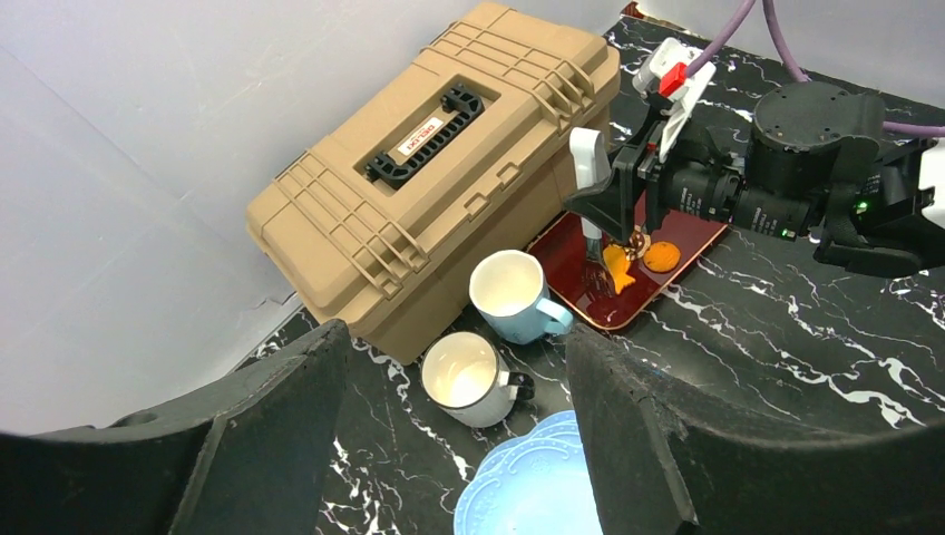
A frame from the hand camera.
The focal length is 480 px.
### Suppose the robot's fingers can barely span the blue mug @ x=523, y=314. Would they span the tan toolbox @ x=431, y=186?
No

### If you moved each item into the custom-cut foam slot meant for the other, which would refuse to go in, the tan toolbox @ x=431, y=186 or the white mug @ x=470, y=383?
The tan toolbox

